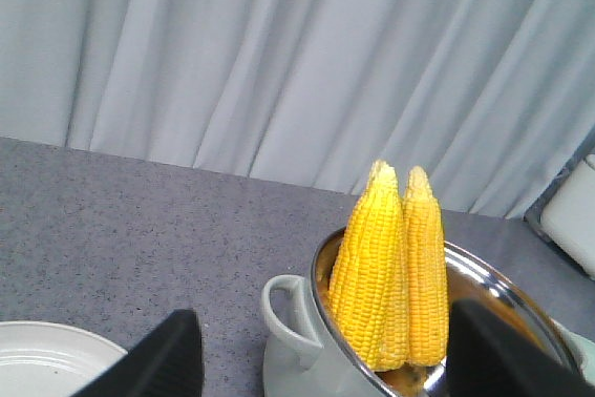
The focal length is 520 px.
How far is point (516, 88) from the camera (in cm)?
83.6
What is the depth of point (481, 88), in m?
0.807
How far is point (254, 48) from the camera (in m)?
0.635
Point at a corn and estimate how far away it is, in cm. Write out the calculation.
Location: (427, 273)
Edges: (422, 169), (429, 364)
Size in pixels = √((429 − 422)² + (364 − 169)²) = 195 px
Real size ≈ 17.9 cm
Depth = focal length × real size ÷ size in pixels = 520 × 17.9 ÷ 195 = 47.7 cm
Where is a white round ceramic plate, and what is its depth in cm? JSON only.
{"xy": [49, 359], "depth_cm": 38.7}
